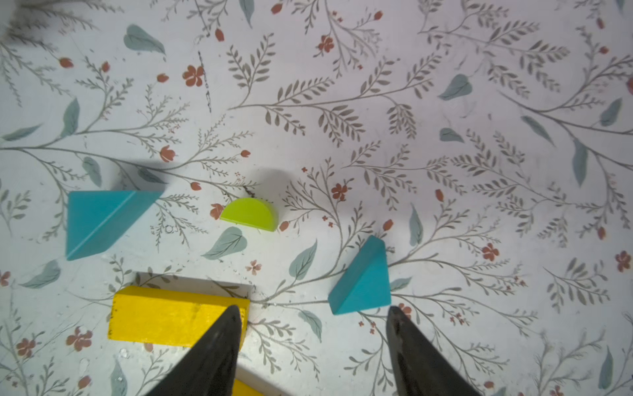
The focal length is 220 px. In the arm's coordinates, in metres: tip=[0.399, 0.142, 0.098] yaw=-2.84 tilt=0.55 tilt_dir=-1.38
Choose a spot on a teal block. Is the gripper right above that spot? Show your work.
Teal block: pixel (361, 292)
Where the gripper would land: (308, 271)
Offset right in the image ~ 0.036 m
Offset up in the image ~ -0.007 m
Image right, in the arm's axes = (cos(yaw), sin(yaw)) = (cos(-2.84), sin(-2.84)) = (-0.955, -0.297)
Image up, in the arm's axes = (-sin(yaw), cos(yaw)) = (0.297, -0.955)
Move = offset right * image right + offset up * image up = 0.036 * (-0.955, -0.297) + (-0.007) * (0.297, -0.955) = (-0.036, -0.004) m
New position = tip + move = (0.399, 0.142) + (-0.036, -0.004) = (0.363, 0.138) m
Length of the move = sqrt((-0.036)**2 + (-0.004)**2) = 0.036 m
Lined up (within 0.02 m)? 0.036 >= 0.02, so no
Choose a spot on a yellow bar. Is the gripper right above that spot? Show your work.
Yellow bar: pixel (155, 315)
Where the gripper would land: (308, 271)
Offset right in the image ~ -0.107 m
Offset up in the image ~ -0.024 m
Image right, in the arm's axes = (cos(yaw), sin(yaw)) = (cos(-2.84), sin(-2.84)) = (-0.955, -0.297)
Image up, in the arm's axes = (-sin(yaw), cos(yaw)) = (0.297, -0.955)
Move = offset right * image right + offset up * image up = -0.107 * (-0.955, -0.297) + (-0.024) * (0.297, -0.955) = (0.095, 0.055) m
New position = tip + move = (0.399, 0.142) + (0.095, 0.055) = (0.494, 0.197) m
Length of the move = sqrt(0.095**2 + 0.055**2) = 0.110 m
Lined up (within 0.02 m)? 0.110 >= 0.02, so no
